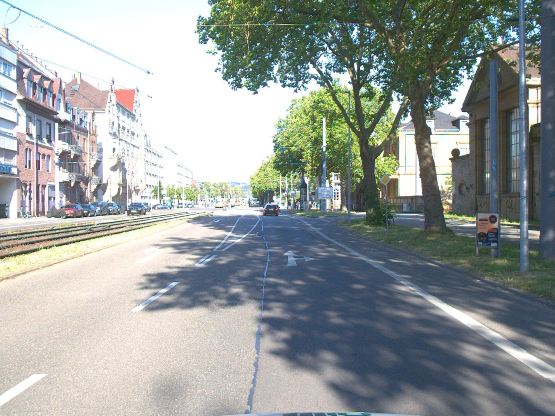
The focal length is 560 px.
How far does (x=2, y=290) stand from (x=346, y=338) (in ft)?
20.8

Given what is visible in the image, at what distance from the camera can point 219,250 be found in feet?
60.9

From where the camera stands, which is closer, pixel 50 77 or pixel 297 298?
pixel 297 298

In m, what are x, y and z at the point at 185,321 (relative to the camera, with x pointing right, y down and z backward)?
(-1.20, 1.42, -7.39)

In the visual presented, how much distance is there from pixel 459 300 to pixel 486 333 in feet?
8.40

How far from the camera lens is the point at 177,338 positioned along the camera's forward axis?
21.7 ft

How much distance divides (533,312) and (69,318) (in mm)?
6777

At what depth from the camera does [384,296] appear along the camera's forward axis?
9614mm

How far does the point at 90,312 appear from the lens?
7990mm

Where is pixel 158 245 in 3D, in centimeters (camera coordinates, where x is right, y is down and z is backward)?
(-424, 127, -2005)

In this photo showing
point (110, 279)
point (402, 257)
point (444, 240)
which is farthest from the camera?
point (444, 240)

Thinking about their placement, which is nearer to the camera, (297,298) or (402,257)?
(297,298)

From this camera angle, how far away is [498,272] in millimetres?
12335

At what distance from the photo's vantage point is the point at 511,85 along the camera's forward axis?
35137 mm

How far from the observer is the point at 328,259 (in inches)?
645

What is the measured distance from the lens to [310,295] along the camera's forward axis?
9.67 metres

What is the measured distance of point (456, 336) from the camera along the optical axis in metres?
6.70

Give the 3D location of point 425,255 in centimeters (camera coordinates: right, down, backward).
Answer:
(466, 143, -1748)

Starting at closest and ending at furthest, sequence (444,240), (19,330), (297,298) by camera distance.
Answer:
(19,330), (297,298), (444,240)

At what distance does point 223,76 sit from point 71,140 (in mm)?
59087

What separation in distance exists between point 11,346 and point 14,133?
57.2 m

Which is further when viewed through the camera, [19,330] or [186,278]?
[186,278]

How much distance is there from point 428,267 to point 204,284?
6.73 metres
